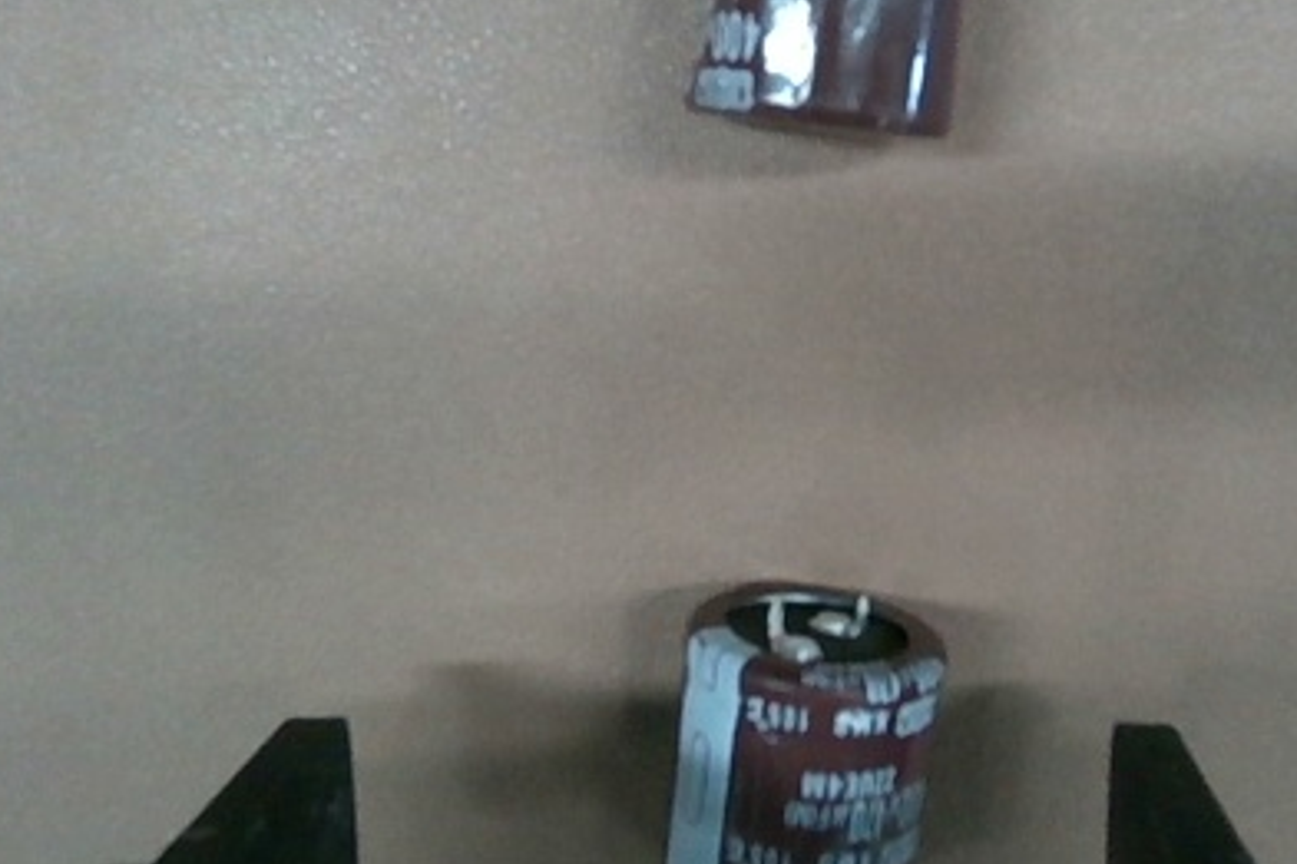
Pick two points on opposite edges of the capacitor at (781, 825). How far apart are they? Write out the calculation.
Actual size ≈ 2.8 cm
Endpoints: (670, 813), (916, 841)
Size in the image = √((916 − 670)² + (841 − 813)²) = 248 px
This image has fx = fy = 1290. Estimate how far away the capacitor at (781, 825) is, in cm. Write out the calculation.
Depth = focal length × actual size ÷ size in the image = 1290 × 2.8 ÷ 248 = 14.6 cm
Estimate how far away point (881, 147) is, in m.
0.16
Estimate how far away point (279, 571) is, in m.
0.17
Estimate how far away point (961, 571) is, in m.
0.16
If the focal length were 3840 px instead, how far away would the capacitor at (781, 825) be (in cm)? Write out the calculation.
Depth = focal length × actual size ÷ size in the image = 3840 × 2.8 ÷ 248 = 43.4 cm
